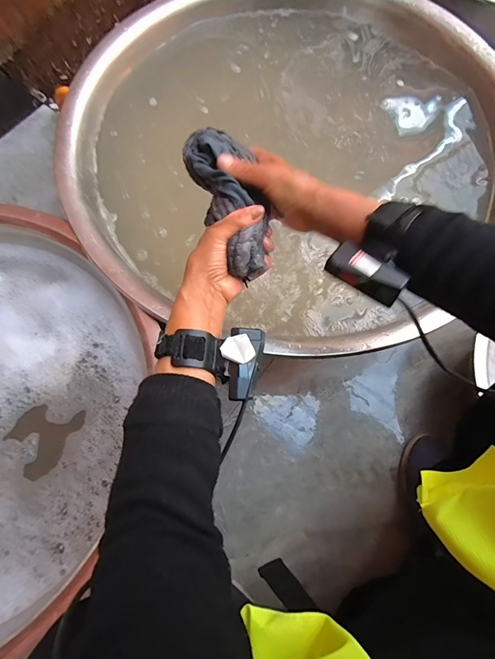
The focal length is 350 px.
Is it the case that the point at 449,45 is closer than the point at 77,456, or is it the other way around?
the point at 77,456

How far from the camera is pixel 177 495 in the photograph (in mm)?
256

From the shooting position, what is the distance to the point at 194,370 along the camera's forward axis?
0.31 m

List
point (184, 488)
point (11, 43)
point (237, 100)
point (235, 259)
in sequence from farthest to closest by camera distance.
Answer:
point (11, 43) → point (237, 100) → point (235, 259) → point (184, 488)

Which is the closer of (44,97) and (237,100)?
(237,100)

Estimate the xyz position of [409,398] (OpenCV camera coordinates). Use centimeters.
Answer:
(29.9, 12.8, 64.2)

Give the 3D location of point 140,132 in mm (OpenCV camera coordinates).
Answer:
(-188, -347, 613)

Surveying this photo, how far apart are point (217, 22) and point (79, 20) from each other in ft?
1.85

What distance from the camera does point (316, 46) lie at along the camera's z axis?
0.68 m

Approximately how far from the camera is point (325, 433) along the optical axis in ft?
1.98

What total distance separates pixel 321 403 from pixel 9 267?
565mm

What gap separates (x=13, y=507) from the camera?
0.45 m

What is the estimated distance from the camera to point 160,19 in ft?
2.15

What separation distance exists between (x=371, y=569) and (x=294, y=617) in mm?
402

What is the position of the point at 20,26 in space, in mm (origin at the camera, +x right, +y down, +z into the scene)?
(-565, -757, 867)

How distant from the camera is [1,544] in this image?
438mm

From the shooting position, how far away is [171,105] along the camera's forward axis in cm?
63.4

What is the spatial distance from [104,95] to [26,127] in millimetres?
364

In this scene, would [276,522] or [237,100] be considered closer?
[276,522]

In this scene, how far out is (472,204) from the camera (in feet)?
1.91

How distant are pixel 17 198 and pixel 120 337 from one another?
0.49 m

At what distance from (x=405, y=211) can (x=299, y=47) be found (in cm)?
57.6

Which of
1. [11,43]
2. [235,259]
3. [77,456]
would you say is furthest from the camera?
[11,43]
